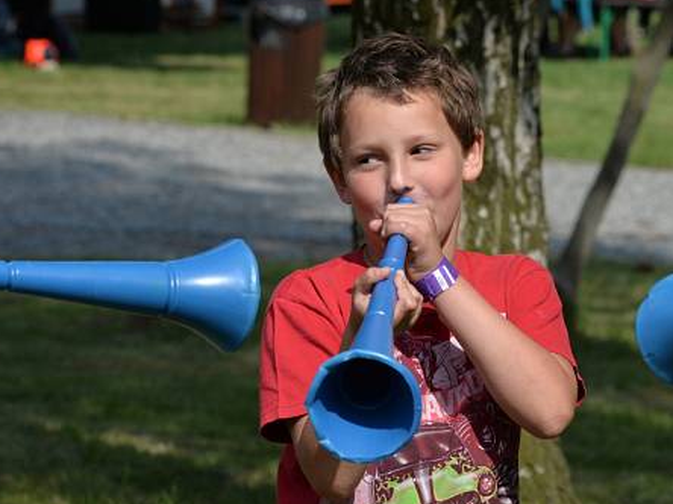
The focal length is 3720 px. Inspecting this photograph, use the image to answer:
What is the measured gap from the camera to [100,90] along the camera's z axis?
33672 millimetres

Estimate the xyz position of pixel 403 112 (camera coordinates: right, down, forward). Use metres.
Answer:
(0.09, -0.19, 5.03)

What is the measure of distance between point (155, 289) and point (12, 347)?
25.7 feet

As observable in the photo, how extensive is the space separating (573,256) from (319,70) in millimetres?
14444

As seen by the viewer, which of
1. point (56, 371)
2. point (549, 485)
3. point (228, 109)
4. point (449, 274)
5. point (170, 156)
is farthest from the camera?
point (228, 109)

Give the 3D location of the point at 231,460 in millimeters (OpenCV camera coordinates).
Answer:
(-296, 589, 10474)

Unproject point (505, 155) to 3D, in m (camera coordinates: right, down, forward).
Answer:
(0.42, -0.24, 9.12)

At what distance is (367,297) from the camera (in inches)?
178

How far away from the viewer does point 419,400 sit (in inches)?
169

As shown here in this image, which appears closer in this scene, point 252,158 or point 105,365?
point 105,365

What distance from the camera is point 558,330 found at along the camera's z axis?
519cm

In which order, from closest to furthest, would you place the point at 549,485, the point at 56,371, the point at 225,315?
the point at 225,315, the point at 549,485, the point at 56,371

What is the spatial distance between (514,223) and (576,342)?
15.0 ft

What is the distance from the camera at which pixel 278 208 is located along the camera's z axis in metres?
20.6

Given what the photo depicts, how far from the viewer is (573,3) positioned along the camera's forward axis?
142 ft

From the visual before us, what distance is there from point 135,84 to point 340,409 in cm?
3098

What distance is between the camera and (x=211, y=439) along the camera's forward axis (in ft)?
36.0

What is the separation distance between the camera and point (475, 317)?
4.70 m

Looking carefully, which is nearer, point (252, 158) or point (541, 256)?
point (541, 256)

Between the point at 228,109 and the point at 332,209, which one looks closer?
the point at 332,209

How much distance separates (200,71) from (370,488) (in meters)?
33.5

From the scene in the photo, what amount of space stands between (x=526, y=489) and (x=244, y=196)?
1329 centimetres

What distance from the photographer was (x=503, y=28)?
346 inches
